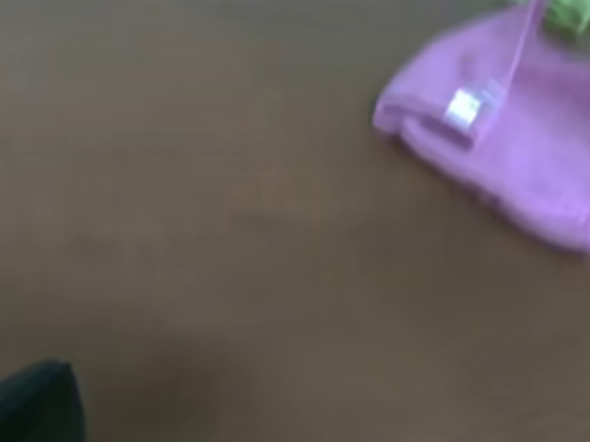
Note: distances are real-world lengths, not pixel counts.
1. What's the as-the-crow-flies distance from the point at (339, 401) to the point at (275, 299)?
5.9 centimeters.
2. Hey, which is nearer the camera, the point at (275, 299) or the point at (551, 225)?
The point at (275, 299).
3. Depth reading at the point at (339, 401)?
29.8 centimeters.
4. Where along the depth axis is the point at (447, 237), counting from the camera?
39.5 centimeters.
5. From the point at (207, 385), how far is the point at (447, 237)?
17.9 centimeters.
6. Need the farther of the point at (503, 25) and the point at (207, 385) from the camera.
The point at (503, 25).
